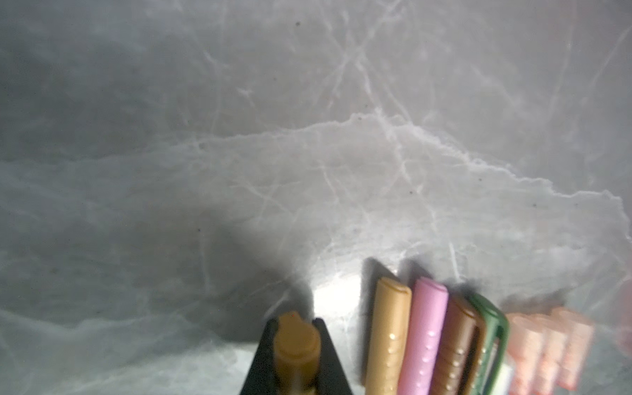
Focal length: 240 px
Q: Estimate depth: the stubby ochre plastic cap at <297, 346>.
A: around 0.067 metres
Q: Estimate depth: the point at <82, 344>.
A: around 0.078 metres
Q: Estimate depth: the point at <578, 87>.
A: around 0.113 metres
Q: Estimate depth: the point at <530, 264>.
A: around 0.129 metres
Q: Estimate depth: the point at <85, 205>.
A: around 0.070 metres
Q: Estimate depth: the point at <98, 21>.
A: around 0.062 metres
